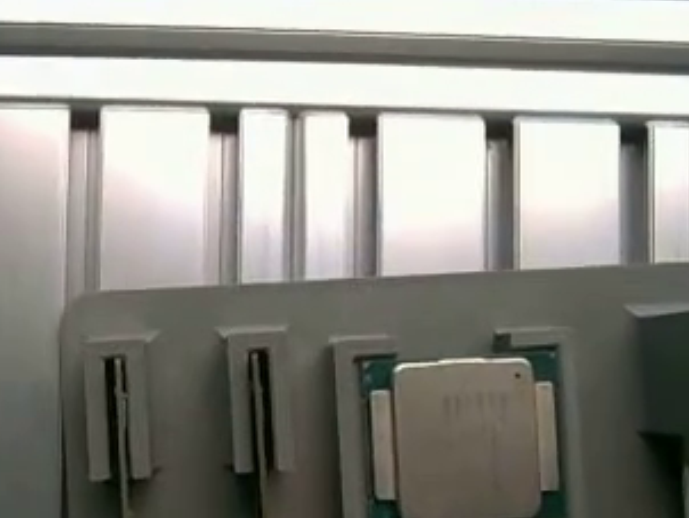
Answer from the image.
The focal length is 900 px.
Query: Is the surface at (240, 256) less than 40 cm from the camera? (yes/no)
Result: yes
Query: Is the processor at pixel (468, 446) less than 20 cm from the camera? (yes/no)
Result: no
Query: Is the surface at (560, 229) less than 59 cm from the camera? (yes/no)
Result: yes
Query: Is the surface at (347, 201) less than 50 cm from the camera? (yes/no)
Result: yes
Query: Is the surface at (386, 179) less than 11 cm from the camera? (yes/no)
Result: no
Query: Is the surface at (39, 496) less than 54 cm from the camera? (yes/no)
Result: yes
